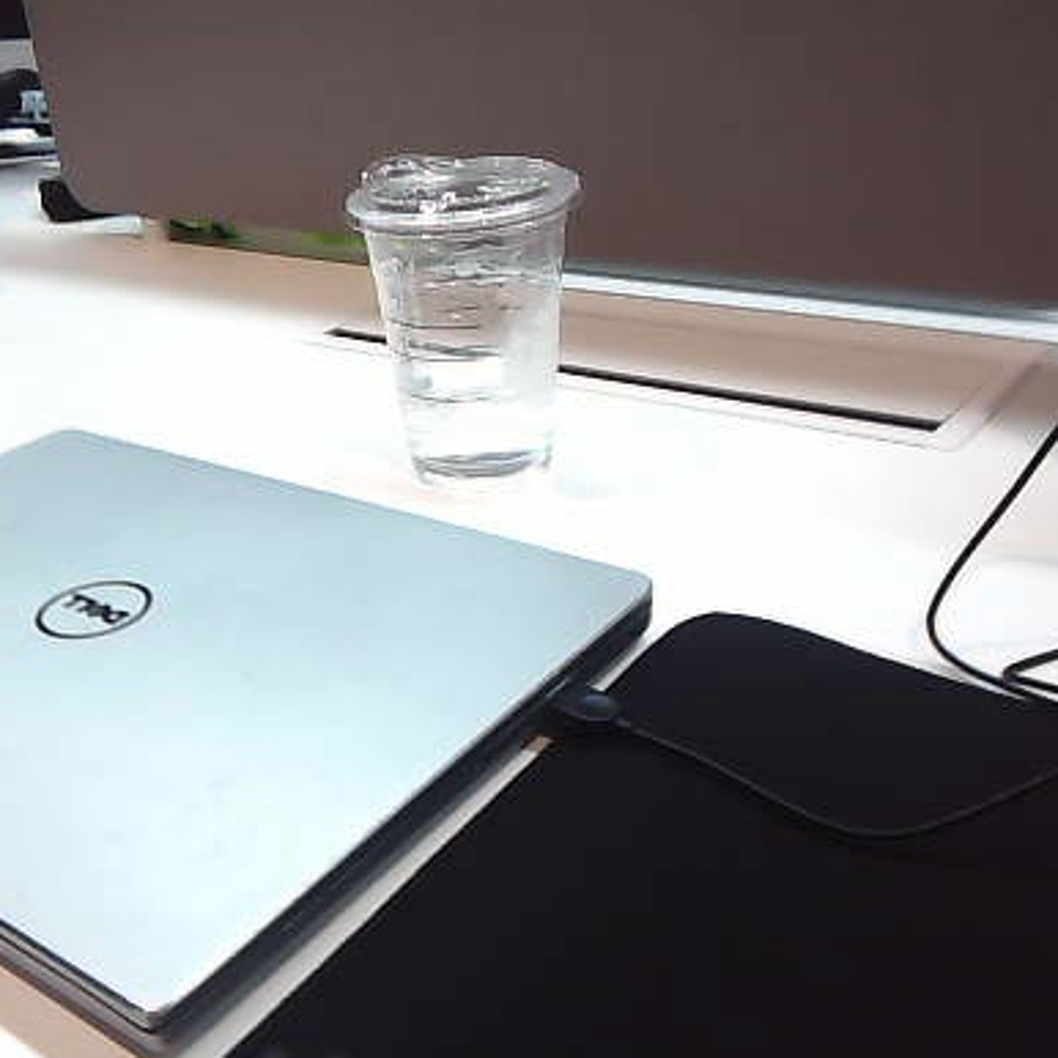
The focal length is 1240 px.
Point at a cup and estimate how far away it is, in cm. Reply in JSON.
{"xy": [467, 311], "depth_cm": 49.8}
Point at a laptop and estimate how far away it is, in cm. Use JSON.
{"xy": [113, 683], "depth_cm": 39.3}
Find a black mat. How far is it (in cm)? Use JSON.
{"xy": [768, 988], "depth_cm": 28.0}
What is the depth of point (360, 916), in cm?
31.5
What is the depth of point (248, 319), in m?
0.801
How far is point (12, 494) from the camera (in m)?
0.532
